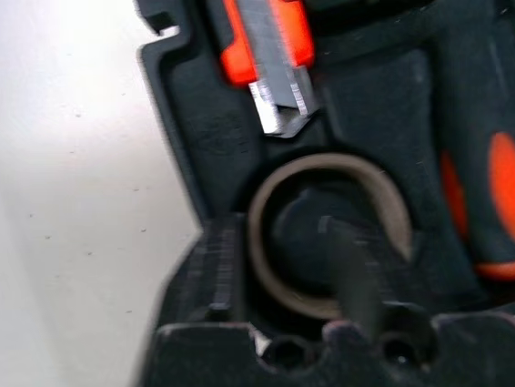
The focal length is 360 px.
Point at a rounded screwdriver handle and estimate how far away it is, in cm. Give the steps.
Pixel: (508, 205)
Opposite edges: (453, 34), (514, 279)
Size in the image = √((514 - 453)² + (279 - 34)²) = 252 px
True size ≈ 7.5 cm
Distance = focal length × true size / size in the image = 360 × 7.5 / 252 = 10.7 cm
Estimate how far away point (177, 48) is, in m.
0.100
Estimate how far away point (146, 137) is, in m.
0.128
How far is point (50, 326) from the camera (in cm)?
13.1
